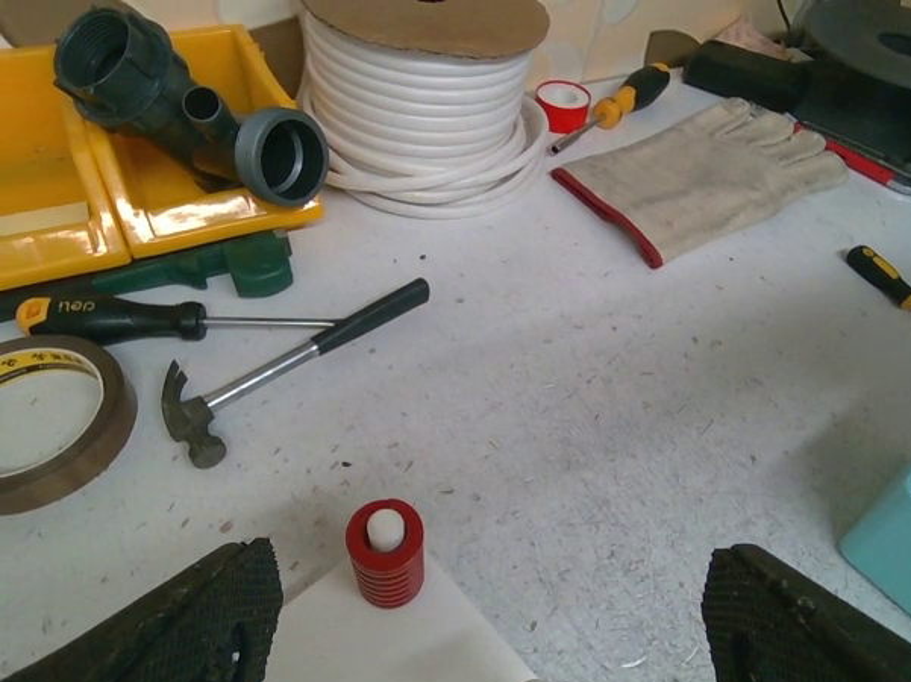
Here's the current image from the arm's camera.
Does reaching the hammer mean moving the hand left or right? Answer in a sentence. That's left.
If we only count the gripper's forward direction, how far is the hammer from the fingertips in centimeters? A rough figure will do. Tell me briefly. The hammer: 19 cm.
